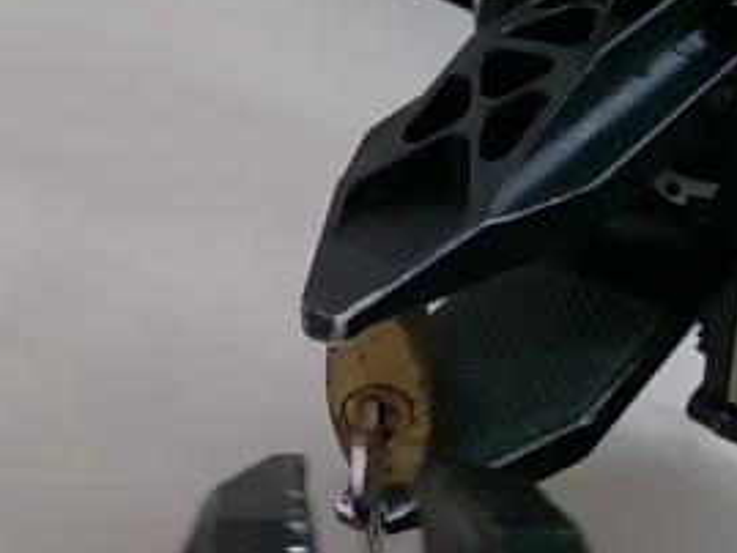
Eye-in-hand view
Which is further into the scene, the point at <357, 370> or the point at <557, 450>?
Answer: Depth comparison of the point at <357, 370> and the point at <557, 450>: the farther is the point at <557, 450>.
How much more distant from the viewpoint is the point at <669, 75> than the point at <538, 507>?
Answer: The distance from the camera to the point at <669, 75> exceeds that to the point at <538, 507> by 0.048 m.
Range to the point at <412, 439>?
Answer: The point at <412, 439> sits 0.110 m from the camera.
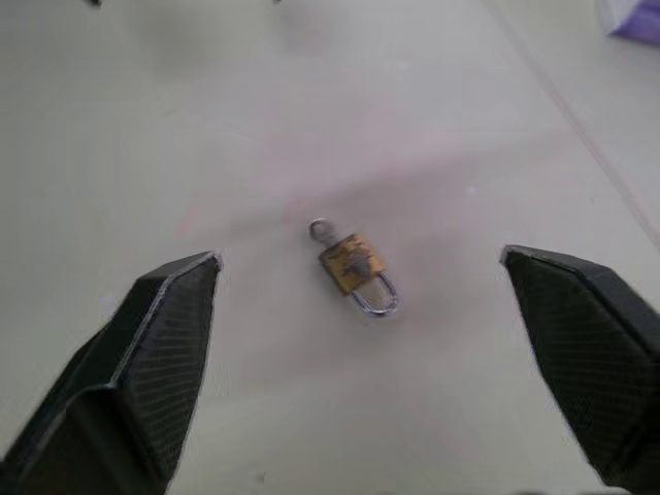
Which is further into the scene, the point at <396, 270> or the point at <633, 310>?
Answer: Depth comparison of the point at <396, 270> and the point at <633, 310>: the farther is the point at <396, 270>.
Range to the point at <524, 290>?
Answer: The point at <524, 290> sits 0.094 m from the camera.
